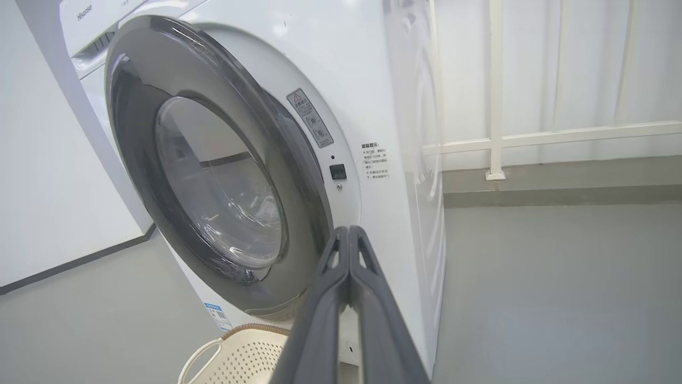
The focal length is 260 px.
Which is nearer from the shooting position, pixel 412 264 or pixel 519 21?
pixel 412 264

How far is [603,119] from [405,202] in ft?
3.087

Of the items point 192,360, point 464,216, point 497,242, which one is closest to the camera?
point 192,360

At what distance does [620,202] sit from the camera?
77.0cm

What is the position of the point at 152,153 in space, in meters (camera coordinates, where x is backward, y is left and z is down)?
(-0.441, 0.329, -0.066)

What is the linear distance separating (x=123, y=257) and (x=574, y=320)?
1.758 m

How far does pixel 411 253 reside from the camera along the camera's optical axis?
0.341 metres

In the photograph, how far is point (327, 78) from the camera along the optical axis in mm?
289

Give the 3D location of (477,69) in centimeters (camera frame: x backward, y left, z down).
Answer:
(-85.1, -45.0, -40.7)

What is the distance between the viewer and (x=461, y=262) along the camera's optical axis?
726 millimetres

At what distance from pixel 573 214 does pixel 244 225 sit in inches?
37.63

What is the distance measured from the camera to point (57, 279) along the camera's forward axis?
1.218 metres

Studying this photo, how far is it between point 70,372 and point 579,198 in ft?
5.244

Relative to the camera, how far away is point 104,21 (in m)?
0.401

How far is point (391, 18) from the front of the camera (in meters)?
0.273

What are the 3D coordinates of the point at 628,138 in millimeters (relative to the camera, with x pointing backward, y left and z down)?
(-832, -970, -181)

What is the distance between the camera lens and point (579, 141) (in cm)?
84.1

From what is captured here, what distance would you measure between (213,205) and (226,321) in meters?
0.349

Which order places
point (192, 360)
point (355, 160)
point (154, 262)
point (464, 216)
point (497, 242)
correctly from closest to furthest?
point (355, 160)
point (192, 360)
point (497, 242)
point (464, 216)
point (154, 262)

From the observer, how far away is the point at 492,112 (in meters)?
0.870

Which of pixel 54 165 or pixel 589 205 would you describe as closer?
pixel 589 205

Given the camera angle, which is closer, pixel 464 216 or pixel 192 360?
pixel 192 360

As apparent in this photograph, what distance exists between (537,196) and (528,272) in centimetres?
33.6
